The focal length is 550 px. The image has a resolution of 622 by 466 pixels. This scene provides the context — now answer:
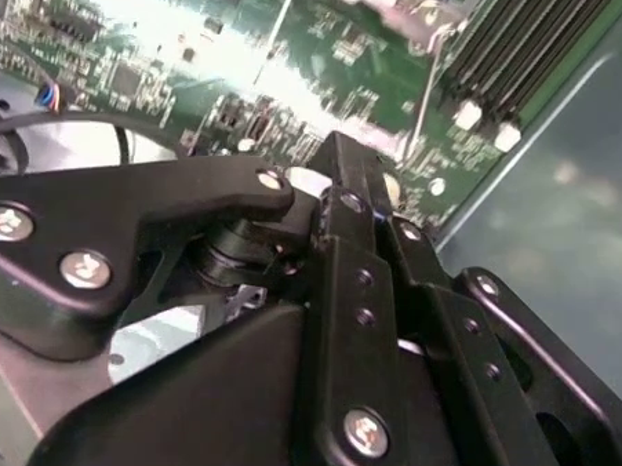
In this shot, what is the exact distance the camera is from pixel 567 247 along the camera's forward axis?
19.5cm

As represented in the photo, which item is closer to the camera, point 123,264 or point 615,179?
point 123,264

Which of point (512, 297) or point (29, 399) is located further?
point (512, 297)

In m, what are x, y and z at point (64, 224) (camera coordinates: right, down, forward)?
(-0.034, -0.001, 0.074)

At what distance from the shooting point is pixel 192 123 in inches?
9.54

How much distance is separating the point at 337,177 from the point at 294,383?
0.252 ft

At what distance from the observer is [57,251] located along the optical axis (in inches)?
2.72

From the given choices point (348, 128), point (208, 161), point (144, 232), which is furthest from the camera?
point (348, 128)

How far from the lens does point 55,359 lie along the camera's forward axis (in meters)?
0.07

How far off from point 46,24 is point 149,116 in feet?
0.18

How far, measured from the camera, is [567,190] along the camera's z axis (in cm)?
20.7

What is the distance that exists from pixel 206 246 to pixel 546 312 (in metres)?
0.14

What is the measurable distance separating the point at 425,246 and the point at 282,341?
0.06m

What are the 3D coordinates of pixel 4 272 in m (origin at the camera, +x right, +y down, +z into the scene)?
(-0.036, 0.005, 0.063)

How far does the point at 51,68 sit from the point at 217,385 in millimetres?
208

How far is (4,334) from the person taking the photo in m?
0.07

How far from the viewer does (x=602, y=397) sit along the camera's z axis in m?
0.10

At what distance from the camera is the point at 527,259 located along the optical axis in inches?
8.34

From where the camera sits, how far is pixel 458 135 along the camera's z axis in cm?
24.5

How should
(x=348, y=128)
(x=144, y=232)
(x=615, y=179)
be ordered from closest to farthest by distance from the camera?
(x=144, y=232), (x=615, y=179), (x=348, y=128)

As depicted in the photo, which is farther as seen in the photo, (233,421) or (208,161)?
(208,161)

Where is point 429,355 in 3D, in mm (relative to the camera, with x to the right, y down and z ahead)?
(20, 21, 94)
